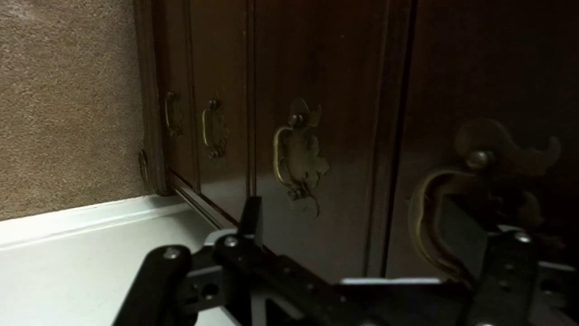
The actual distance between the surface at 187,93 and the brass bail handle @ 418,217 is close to 0.402 m.
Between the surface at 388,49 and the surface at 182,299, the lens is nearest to the surface at 182,299.
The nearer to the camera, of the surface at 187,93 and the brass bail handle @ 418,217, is the brass bail handle @ 418,217.
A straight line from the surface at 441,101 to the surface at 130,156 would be 0.681 m long.
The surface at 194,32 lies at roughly 0.436 m from the camera.
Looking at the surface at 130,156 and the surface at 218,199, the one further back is the surface at 130,156.
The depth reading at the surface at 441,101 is 0.163 m.
